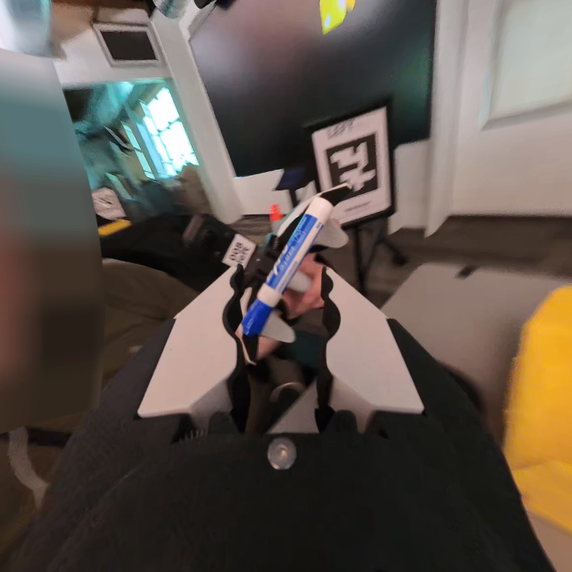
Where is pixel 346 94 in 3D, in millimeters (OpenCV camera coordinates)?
(295, -941, 1180)

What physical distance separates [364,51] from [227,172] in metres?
3.953

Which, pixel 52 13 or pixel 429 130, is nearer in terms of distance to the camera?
pixel 429 130

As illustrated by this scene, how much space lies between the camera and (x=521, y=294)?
1.339 feet

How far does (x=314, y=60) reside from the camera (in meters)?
1.207

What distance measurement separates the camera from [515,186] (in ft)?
6.509

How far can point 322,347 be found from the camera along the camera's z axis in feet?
1.869

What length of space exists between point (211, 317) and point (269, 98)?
186.1 cm

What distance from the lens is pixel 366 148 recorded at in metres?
0.662

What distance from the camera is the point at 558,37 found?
155.5 centimetres

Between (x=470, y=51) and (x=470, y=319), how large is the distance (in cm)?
252.9

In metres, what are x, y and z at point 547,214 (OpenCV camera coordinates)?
(2.167, -0.589, 1.989)

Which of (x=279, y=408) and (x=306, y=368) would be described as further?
(x=306, y=368)

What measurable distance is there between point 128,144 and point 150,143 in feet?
1.270

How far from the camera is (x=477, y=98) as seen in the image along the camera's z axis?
1.893 metres

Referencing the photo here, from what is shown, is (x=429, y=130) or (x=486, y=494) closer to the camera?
(x=486, y=494)

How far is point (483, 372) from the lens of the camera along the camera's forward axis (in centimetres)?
31.5

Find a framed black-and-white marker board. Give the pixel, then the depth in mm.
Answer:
(352, 161), 672 mm
